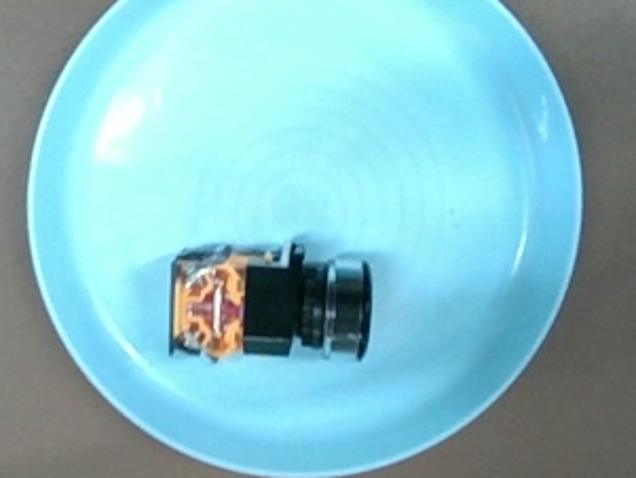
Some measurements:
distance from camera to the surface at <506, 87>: 28.6 centimetres
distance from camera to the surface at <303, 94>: 28.7 centimetres
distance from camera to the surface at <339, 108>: 28.9 centimetres
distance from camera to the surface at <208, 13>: 27.8 centimetres
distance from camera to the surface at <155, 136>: 28.5 centimetres
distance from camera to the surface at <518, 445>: 31.7 centimetres
